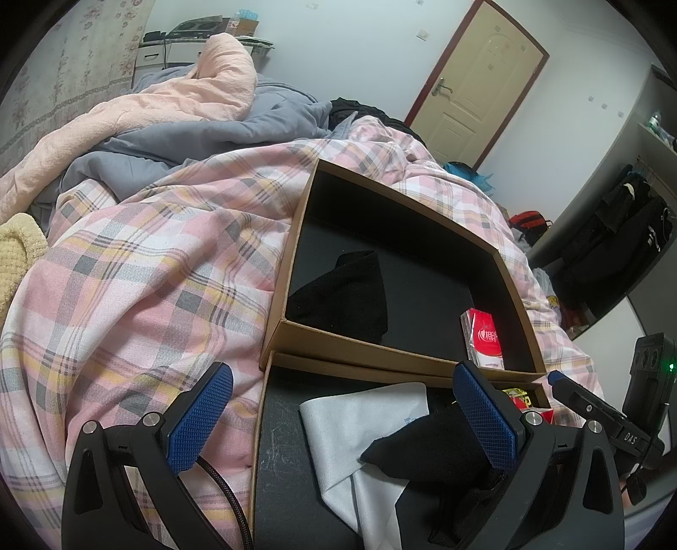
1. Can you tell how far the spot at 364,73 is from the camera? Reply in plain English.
From where the picture was taken, the spot at 364,73 is about 145.4 centimetres away.
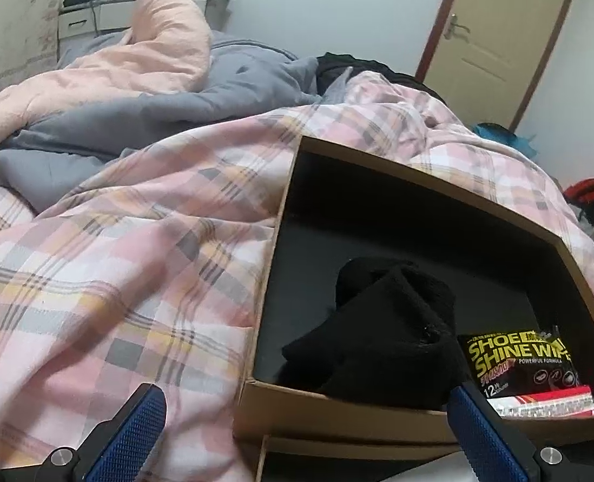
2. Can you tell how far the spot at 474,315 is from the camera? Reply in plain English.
From where the picture was taken, the spot at 474,315 is about 28.1 centimetres away.
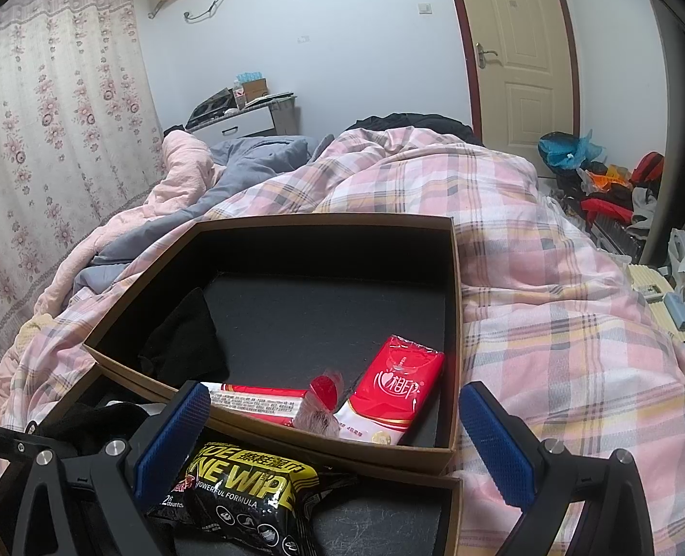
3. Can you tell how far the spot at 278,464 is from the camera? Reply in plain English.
From where the picture was taken, the spot at 278,464 is about 12.8 centimetres away.
